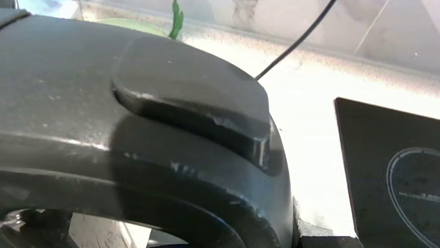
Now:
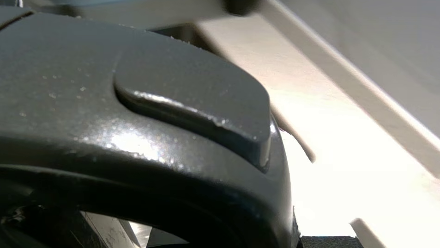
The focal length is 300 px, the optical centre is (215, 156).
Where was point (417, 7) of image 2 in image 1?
out of view
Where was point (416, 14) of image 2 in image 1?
out of view
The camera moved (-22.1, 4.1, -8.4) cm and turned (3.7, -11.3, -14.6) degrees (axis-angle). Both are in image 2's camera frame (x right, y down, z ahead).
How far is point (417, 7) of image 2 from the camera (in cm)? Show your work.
In image 1: out of view, so can't triangulate
Depth by eye ≈ 52.8 cm
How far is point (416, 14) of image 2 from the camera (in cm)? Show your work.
In image 1: out of view, so can't triangulate
Depth by eye ≈ 53.6 cm
